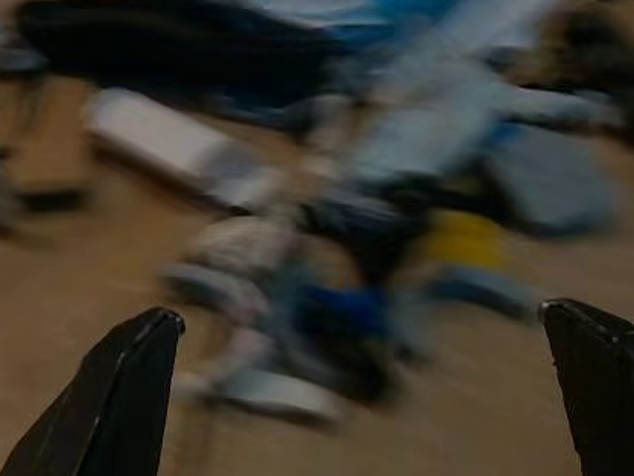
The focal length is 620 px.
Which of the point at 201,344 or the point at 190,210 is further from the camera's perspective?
the point at 190,210

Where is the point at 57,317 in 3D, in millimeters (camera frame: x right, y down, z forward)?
(-101, 31, 242)

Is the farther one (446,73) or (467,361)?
(446,73)

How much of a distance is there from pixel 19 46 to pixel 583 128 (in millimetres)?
345

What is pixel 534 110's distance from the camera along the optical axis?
0.356m

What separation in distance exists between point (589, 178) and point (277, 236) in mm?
166

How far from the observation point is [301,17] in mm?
365

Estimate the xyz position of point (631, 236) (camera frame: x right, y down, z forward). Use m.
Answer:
(0.148, -0.001, 0.297)

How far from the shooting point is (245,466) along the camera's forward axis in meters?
0.201

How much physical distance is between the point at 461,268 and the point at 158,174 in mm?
152

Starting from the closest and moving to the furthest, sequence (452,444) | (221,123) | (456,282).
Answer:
(452,444) → (456,282) → (221,123)

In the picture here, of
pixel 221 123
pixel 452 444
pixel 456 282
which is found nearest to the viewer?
pixel 452 444

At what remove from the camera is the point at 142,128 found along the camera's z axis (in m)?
0.313

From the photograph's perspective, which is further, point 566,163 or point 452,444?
point 566,163

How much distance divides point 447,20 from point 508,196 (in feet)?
0.577

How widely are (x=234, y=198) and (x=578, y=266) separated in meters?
0.157

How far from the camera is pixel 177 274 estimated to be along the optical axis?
0.255 metres

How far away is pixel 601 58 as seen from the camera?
41.5cm

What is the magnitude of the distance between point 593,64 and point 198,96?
0.853 ft

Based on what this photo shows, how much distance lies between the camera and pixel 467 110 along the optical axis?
32.3 centimetres

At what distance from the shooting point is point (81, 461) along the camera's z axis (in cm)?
6.7

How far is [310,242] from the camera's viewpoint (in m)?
0.273

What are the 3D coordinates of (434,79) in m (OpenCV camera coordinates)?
(0.064, -0.086, 0.342)
